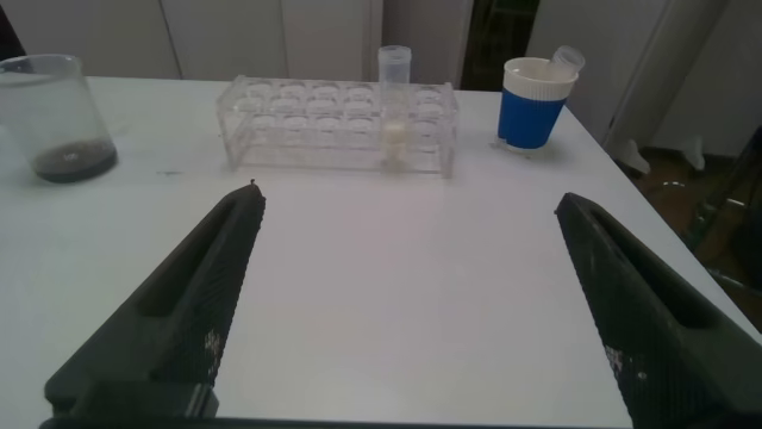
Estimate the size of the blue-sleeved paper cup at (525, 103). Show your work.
Physical size: about 10.3 cm
Edges: (506, 144), (546, 59)
Size in pixels = sqrt((546 - 506)^2 + (144 - 59)^2) = 94 px
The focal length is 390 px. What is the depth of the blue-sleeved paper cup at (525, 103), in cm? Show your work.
Depth = focal length * physical size / size in pixels = 390 * 10.3 / 94 = 42.7 cm
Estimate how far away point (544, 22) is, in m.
1.388
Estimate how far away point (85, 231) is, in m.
0.334
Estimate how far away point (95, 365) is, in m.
0.065
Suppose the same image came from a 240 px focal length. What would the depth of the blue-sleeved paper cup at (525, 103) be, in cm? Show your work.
Depth = focal length * physical size / size in pixels = 240 * 10.3 / 94 = 26.3 cm
